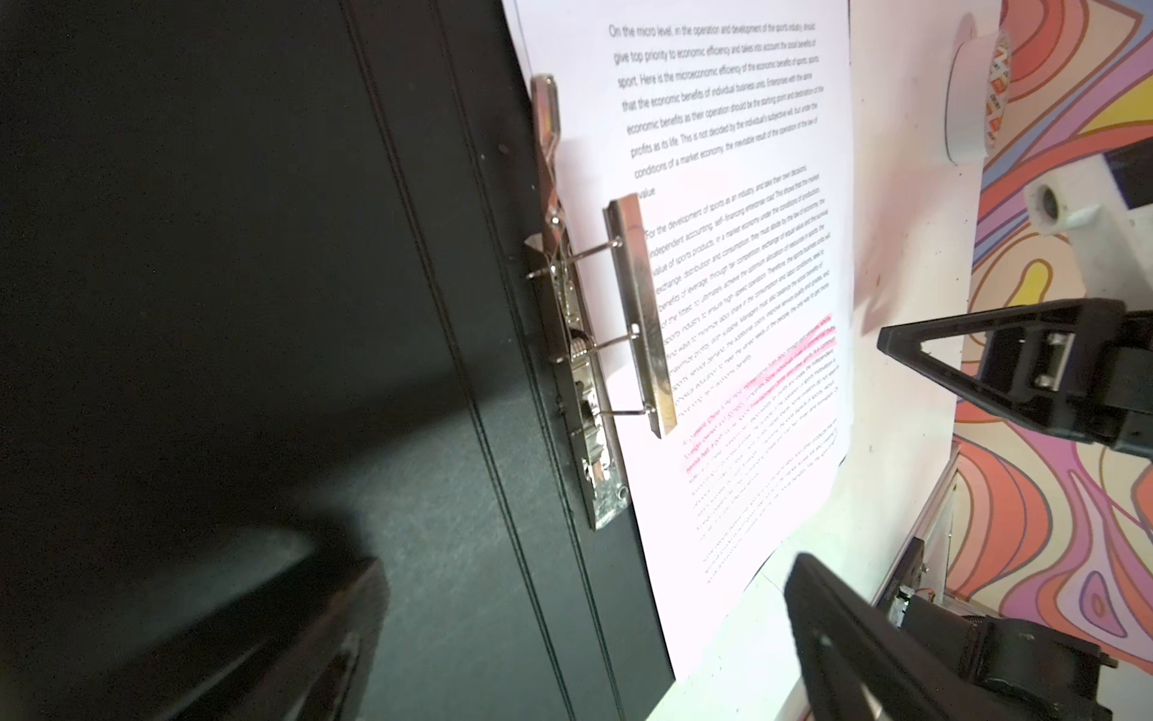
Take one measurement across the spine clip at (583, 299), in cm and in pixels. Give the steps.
Real size ≈ 3.5 cm
Edges: (538, 307), (653, 287)
Size in the image = √((653 − 538)² + (307 − 287)²) = 117 px
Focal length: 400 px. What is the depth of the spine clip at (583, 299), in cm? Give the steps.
Depth = focal length × real size ÷ size in the image = 400 × 3.5 ÷ 117 = 12.0 cm
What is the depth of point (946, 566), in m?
0.654
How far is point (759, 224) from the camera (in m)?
0.190
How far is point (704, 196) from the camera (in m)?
0.162
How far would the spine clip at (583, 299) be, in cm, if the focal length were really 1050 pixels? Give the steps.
Depth = focal length × real size ÷ size in the image = 1050 × 3.5 ÷ 117 = 31.4 cm
